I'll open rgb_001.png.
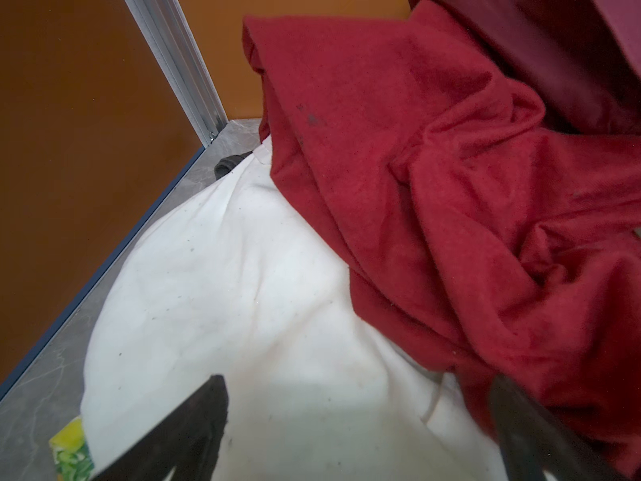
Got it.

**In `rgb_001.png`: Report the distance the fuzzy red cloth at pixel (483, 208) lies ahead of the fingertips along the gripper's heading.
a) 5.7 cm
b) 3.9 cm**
a

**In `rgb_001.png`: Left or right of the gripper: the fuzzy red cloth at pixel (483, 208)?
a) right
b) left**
a

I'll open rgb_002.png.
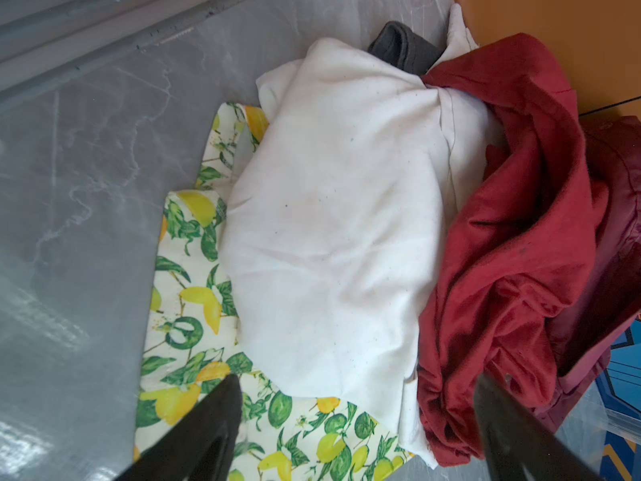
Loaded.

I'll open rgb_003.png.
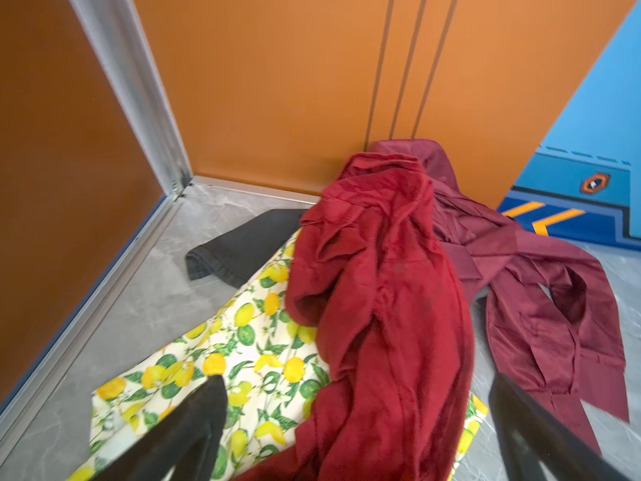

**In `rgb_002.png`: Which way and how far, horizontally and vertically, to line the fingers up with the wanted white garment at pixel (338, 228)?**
left: 1.3 cm; up: 1.1 cm

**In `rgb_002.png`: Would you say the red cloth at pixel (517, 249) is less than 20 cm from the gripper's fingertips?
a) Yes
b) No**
a

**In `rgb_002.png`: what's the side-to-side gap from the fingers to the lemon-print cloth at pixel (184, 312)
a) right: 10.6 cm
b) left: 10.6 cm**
b

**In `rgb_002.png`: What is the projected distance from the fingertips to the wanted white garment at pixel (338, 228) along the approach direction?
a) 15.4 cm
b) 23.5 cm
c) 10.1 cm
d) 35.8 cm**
c

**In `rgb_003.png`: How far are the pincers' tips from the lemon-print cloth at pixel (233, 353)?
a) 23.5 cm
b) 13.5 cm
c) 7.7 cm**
a

